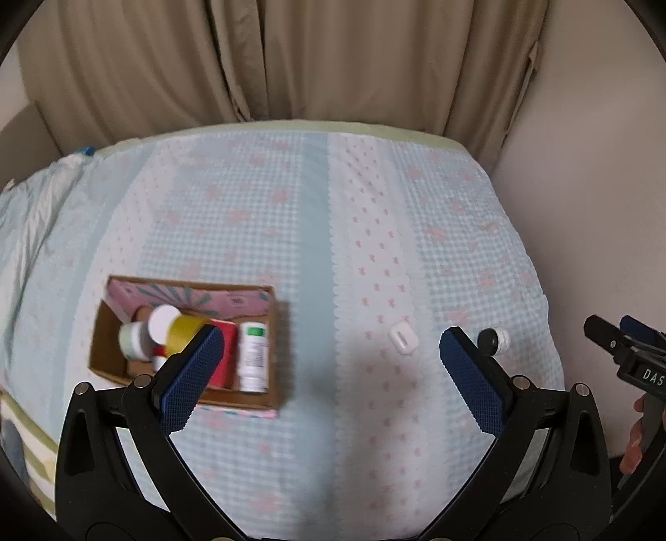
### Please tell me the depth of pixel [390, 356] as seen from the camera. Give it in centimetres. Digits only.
37.7

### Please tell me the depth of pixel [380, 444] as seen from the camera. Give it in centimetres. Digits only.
29.6

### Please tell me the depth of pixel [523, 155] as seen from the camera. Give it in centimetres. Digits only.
63.0

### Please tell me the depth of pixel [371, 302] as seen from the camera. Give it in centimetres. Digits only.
42.8

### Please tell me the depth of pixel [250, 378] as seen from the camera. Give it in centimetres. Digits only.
32.0

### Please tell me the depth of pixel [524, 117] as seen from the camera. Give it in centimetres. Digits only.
58.2

